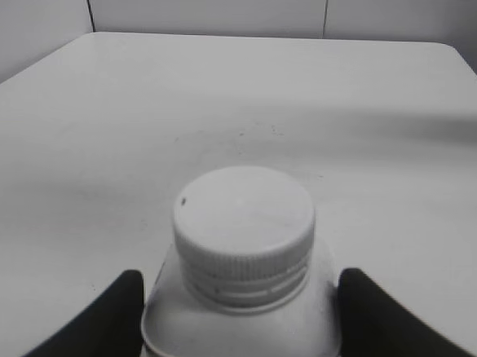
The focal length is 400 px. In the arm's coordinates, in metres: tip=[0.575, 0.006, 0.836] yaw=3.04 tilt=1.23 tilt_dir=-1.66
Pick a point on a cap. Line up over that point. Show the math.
Cap: at (245, 222)
Going straight down, the gripper lands at: (241, 300)
Error right in the picture ≈ 0.002 m
Error up in the picture ≈ -0.002 m
Picture right, in the arm's axes = (cos(yaw), sin(yaw)) = (cos(3.04), sin(3.04)) = (-0.995, 0.101)
Picture up, in the arm's axes = (-sin(yaw), cos(yaw)) = (-0.101, -0.995)
Move = error right × picture right + error up × picture up = 0.002 × (-0.995, 0.101) + (-0.002) × (-0.101, -0.995) = (-0.002, 0.002) m
New position = tip + move = (0.575, 0.006) + (-0.002, 0.002) = (0.573, 0.008) m
Distance to move = √((-0.002)² + 0.002²) = 0.003 m
Lined up before moving (within 0.02 m)? 0.003 < 0.02, so yes
